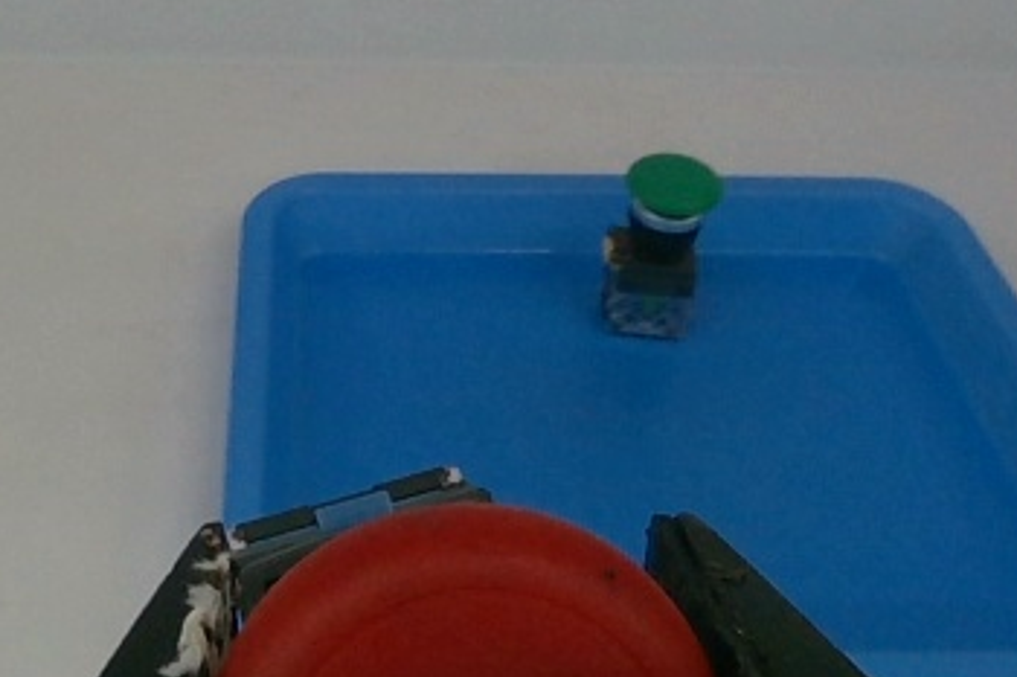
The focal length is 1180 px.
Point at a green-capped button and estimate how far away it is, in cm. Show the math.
Position in the image: (669, 184)
Endpoints: (629, 187), (722, 187)
Span in the image = 722 - 629 = 93 px
True span ≈ 3.7 cm
Distance = focal length × true span / span in the image = 1180 × 3.7 / 93 = 46.9 cm
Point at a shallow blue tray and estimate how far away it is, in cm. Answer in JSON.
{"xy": [870, 416], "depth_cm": 47.7}
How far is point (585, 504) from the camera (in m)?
0.439
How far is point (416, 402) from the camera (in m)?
0.475
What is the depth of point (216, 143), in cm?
61.4
